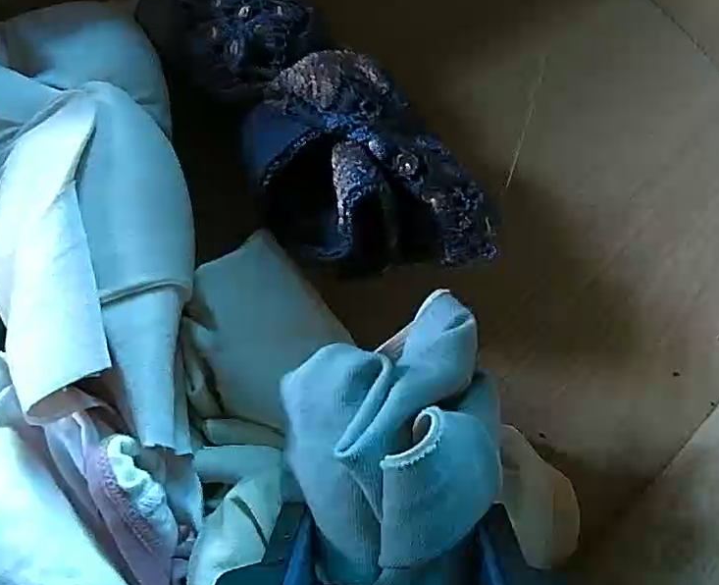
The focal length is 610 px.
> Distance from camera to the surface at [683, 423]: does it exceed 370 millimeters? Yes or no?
No.
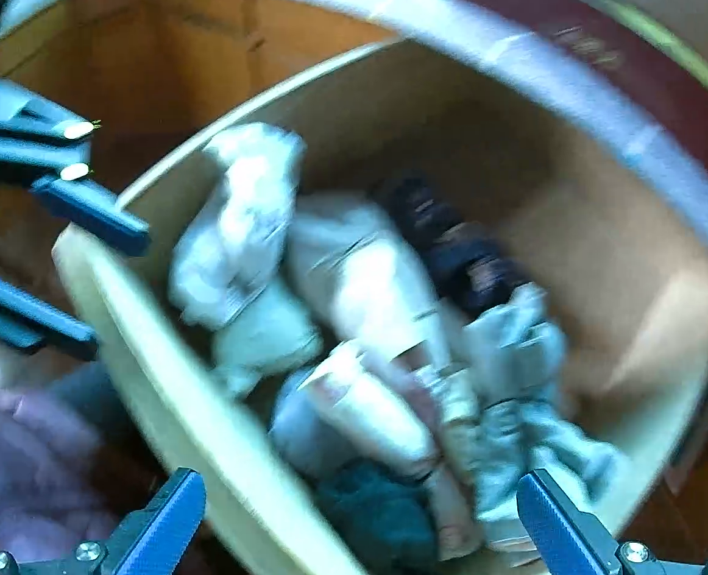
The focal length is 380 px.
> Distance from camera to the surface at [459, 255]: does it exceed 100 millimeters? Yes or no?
Yes.
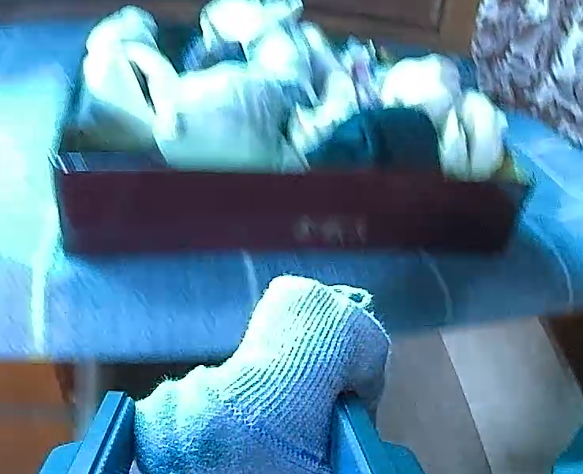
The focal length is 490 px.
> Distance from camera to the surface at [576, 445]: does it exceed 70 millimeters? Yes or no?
Yes.
